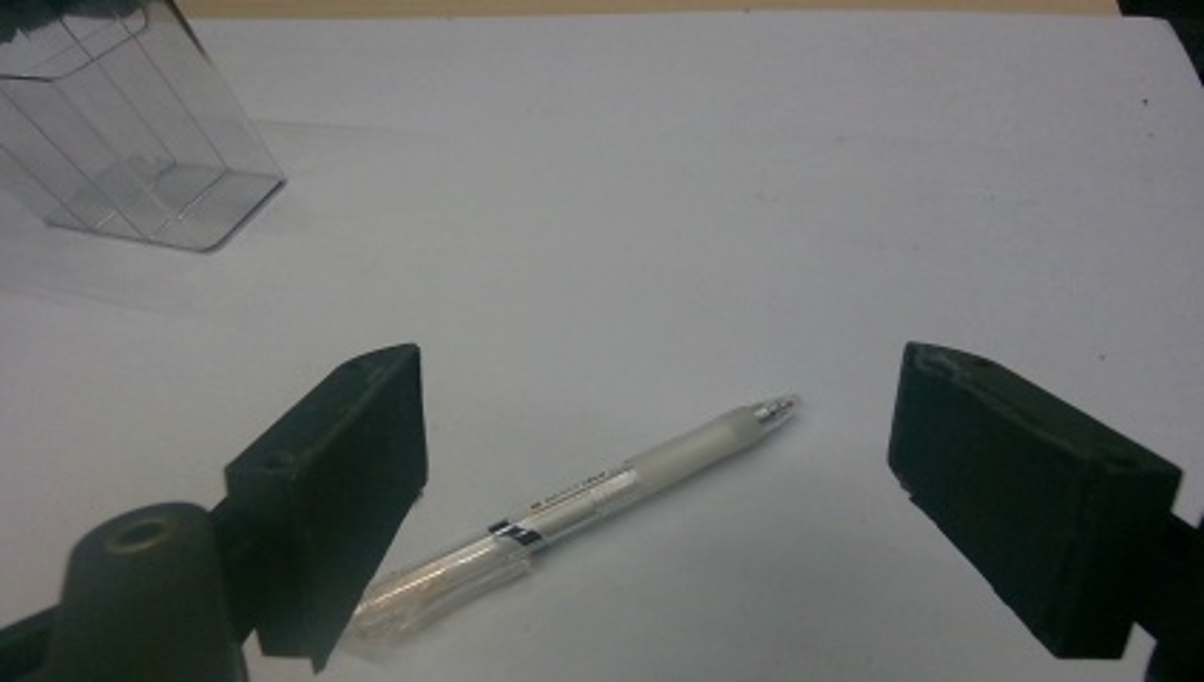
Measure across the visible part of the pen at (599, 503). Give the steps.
Real size ≈ 13.6 cm
Edges: (354, 627), (798, 404)
Size in pixels = sqrt((798 - 354)^2 + (627 - 404)^2) = 497 px
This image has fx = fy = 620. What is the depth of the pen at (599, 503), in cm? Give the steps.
Distance = focal length * real size / size in pixels = 620 * 13.6 / 497 = 17.0 cm
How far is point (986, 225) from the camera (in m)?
0.221
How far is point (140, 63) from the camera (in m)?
0.240
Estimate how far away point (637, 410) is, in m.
0.194
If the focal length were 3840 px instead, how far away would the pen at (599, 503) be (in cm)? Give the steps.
Distance = focal length * real size / size in pixels = 3840 * 13.6 / 497 = 105.1 cm
